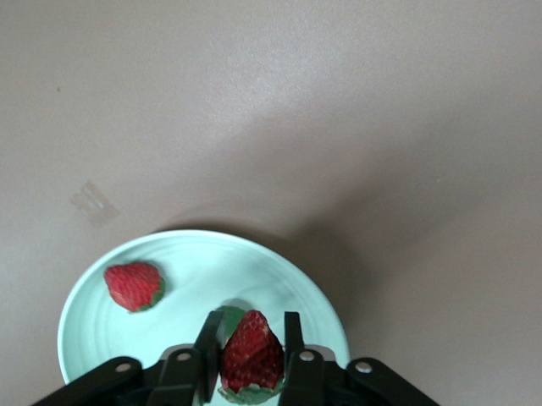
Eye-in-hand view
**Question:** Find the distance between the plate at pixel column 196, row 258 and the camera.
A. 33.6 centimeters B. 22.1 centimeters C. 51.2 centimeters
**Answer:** B.

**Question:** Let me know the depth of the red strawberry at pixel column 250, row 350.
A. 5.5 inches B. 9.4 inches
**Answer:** A.

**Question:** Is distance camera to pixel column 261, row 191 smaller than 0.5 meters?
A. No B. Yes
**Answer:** B.

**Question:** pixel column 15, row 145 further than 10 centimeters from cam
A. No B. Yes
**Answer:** B.

